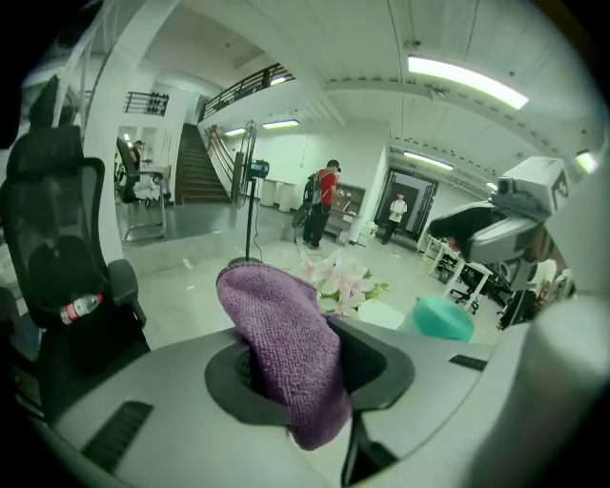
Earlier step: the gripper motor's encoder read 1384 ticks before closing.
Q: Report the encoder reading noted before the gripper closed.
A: 1384 ticks
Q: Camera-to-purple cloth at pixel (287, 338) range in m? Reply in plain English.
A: About 0.07 m.
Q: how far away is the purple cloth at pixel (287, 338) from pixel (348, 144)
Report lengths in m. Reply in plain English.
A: Approximately 3.76 m.
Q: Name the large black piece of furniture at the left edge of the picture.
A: An office chair
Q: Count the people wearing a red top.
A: One
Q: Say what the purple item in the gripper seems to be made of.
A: Soft, textured fabric
